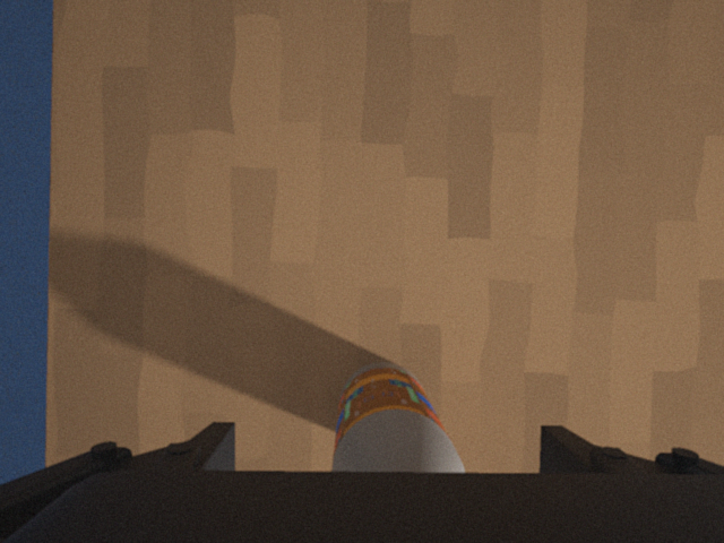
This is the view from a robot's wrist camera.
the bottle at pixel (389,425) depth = 18.0 cm
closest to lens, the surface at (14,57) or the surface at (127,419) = The surface at (127,419)
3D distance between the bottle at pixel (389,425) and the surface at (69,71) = 31.6 cm
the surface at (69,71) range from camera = 28.3 cm
